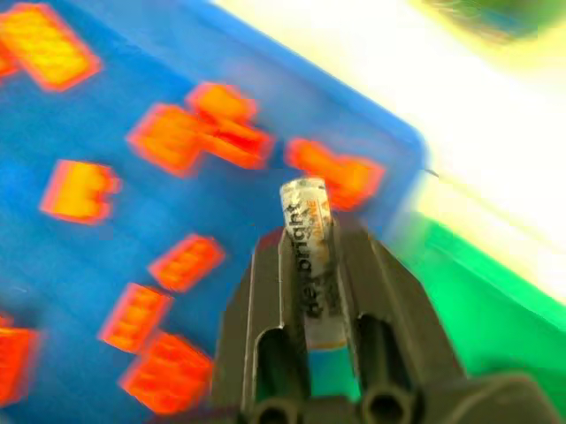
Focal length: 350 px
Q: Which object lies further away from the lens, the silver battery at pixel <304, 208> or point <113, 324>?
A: point <113, 324>
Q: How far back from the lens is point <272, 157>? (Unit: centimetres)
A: 21.6 centimetres from the camera.
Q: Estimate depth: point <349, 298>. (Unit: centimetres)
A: Somewhere near 6.6 centimetres.
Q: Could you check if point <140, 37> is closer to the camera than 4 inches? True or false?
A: False.
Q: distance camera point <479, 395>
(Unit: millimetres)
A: Estimated at 45 millimetres.
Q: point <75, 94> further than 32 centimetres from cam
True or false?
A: False.
